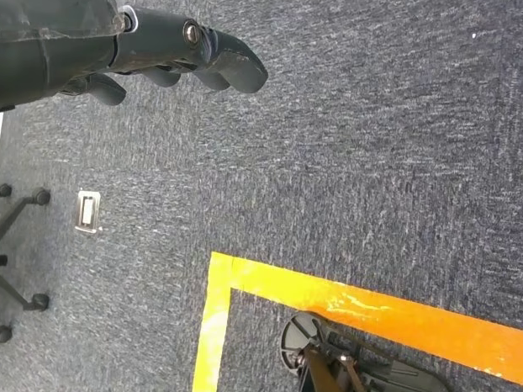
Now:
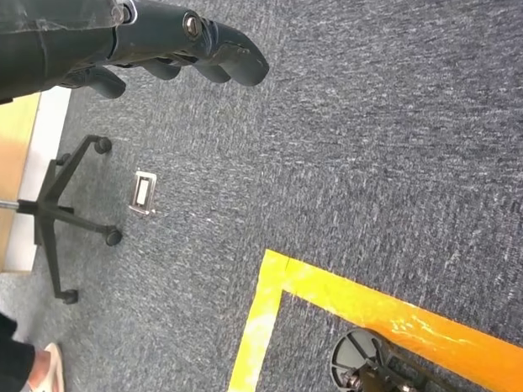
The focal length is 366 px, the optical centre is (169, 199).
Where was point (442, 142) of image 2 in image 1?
[348, 138]
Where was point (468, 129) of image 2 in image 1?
[366, 125]
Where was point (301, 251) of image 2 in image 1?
[243, 249]
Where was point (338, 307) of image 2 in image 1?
[281, 296]
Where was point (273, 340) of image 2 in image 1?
[228, 336]
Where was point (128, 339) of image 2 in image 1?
[88, 361]
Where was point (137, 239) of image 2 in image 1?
[87, 258]
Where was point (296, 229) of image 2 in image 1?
[236, 229]
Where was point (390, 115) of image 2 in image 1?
[304, 118]
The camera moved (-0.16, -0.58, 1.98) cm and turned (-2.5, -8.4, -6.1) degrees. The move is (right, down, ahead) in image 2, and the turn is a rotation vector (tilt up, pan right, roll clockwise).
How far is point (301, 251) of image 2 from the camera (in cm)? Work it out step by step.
Same point in image 1: (243, 249)
Lens distortion: small
Corrected for the turn = (243, 249) rotated by (2.5, 8.4, 6.1) degrees = (295, 245)
Shift in x = 295 - 301 = -6 px, too small to triangulate
Estimated depth ≈ 48.7 cm
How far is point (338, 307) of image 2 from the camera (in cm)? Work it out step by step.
Same point in image 1: (281, 296)
Lens distortion: small
Corrected for the turn = (281, 296) rotated by (2.5, 8.4, 6.1) degrees = (330, 299)
Shift in x = 330 - 338 = -8 px, too small to triangulate
Estimated depth ≈ 44.4 cm
